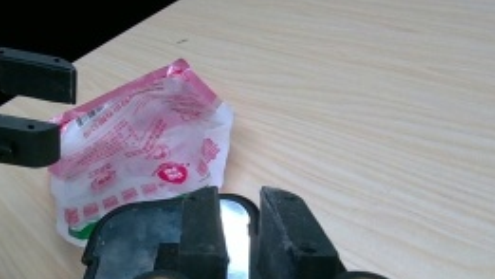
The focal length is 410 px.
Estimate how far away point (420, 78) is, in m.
0.34
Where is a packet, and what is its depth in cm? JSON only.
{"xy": [145, 137], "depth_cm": 31.7}
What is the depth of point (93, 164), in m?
0.32
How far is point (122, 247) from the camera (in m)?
0.17
